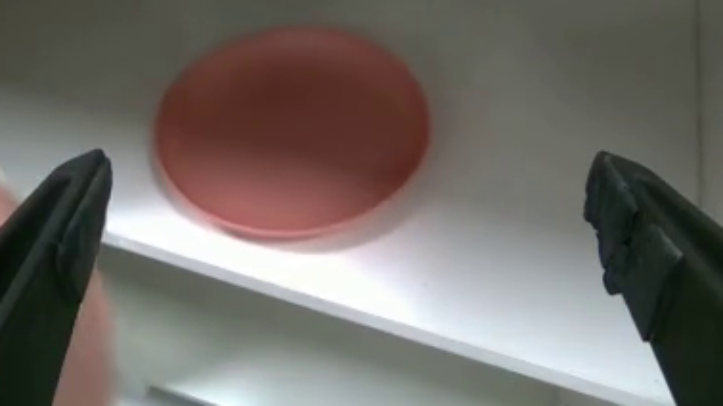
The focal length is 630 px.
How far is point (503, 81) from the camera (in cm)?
39.3
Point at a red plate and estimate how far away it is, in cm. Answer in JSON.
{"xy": [293, 127], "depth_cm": 37.0}
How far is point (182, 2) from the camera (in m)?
0.450
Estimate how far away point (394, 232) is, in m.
0.342
